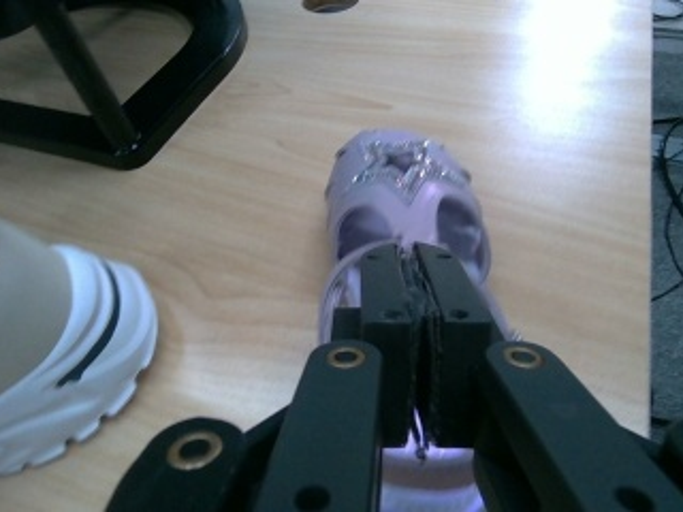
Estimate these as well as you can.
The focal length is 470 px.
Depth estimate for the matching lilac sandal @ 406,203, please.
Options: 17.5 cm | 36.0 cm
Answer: 17.5 cm
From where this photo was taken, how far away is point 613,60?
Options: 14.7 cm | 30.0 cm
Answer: 30.0 cm
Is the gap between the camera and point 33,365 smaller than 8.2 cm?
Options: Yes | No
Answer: No
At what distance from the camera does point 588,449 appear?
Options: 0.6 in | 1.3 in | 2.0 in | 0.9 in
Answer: 2.0 in
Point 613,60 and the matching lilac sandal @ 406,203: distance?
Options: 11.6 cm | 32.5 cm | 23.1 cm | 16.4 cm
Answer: 23.1 cm
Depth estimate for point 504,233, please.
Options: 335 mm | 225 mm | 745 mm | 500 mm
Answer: 225 mm
